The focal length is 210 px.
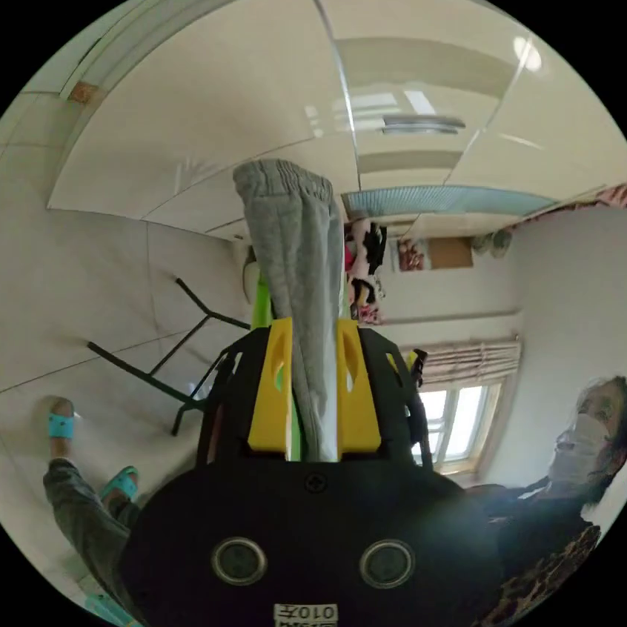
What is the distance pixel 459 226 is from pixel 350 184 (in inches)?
62.29

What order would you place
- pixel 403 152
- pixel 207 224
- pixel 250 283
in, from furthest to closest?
pixel 250 283
pixel 207 224
pixel 403 152

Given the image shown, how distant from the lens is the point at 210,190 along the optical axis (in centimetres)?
86.7

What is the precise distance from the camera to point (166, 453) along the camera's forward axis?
38.69 inches

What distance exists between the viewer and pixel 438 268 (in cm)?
268.2

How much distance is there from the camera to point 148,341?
41.76 inches

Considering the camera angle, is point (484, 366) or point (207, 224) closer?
point (207, 224)

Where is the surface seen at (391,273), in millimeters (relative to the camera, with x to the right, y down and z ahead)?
(1154, -601, 2927)

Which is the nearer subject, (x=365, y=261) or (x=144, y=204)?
(x=144, y=204)

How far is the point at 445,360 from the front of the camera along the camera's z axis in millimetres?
2565

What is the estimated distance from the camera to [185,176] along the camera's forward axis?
0.689 metres

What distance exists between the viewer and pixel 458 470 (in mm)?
2725

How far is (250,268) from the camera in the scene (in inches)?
82.20

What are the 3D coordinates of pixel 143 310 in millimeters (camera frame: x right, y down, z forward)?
(-1069, -31, 1045)

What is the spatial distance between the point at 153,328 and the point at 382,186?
167.3cm

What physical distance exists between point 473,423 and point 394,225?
12.397 ft

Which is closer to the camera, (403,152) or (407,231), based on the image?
(403,152)

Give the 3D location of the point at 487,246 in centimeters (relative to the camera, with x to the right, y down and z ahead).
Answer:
(224.3, -89.6, 206.1)

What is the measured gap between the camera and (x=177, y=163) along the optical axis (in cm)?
58.0

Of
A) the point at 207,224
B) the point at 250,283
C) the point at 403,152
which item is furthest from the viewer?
the point at 250,283

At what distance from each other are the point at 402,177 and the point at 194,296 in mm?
1505

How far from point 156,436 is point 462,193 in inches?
101.74

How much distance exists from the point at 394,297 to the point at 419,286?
1.324 feet
